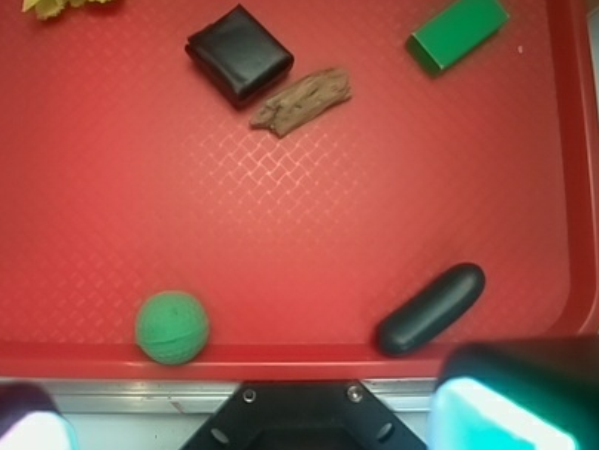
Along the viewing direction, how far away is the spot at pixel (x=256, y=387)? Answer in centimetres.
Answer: About 26.5cm.
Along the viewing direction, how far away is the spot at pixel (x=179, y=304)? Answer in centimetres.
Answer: About 25.4cm.
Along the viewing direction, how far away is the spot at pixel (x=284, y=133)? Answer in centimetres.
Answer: About 29.6cm.
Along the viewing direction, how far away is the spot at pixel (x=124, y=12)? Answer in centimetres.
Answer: About 30.0cm.
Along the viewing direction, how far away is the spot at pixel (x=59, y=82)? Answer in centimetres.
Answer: About 29.0cm.
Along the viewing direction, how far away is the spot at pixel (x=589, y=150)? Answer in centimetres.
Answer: About 30.0cm.
